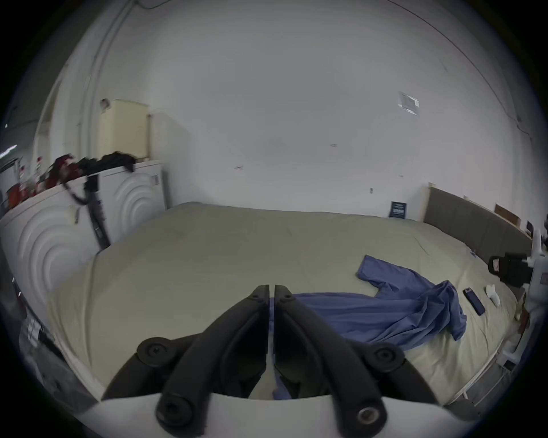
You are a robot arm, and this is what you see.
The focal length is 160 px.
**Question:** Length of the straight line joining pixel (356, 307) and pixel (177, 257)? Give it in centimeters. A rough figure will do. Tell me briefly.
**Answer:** The segment joining pixel (356, 307) and pixel (177, 257) has a length of 58 cm.

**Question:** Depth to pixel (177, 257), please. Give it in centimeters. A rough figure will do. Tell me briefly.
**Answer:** The distance between the lens and pixel (177, 257) is 50 cm.

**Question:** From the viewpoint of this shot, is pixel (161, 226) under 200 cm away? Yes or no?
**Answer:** Yes

